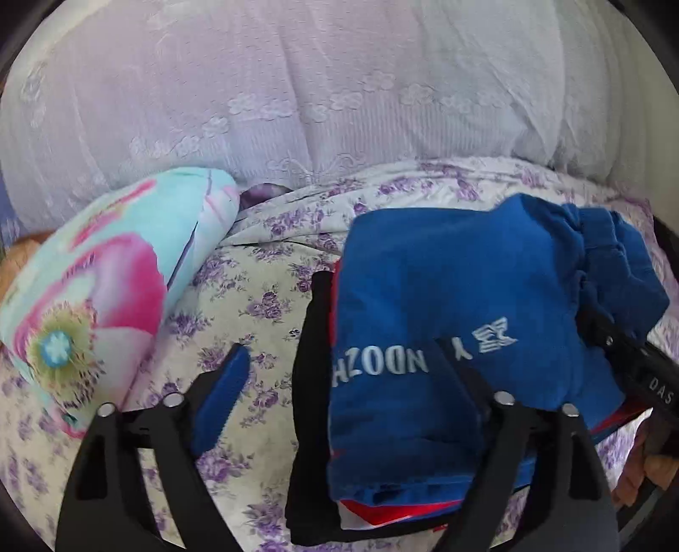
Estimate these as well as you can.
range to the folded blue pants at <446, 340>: 0.105m.
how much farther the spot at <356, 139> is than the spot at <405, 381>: 0.261m.
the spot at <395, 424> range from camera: 0.082m.
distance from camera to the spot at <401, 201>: 0.315m.
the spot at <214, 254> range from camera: 0.355m.
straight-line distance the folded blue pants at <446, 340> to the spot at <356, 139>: 0.353m.
